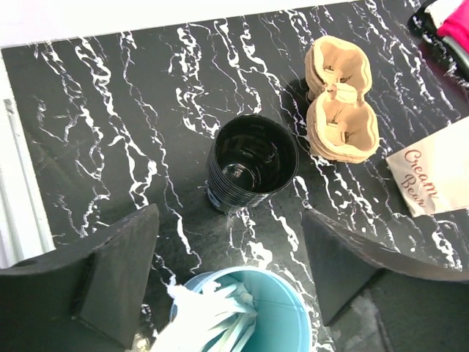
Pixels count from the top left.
**To get the bag at pixel (430, 169) out of the picture by the longest sideways route, do I slide it right or left? Format: JSON**
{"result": "left"}

**Suppose the picture is rotated 270 degrees clockwise. Is the brown cup carrier at pixel (341, 120) then in the top or bottom half? Format: JSON**
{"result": "top"}

